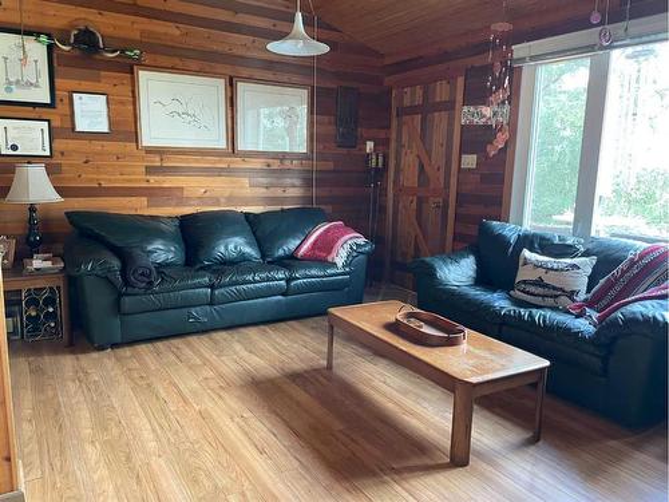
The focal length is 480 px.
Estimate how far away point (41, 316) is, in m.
3.51
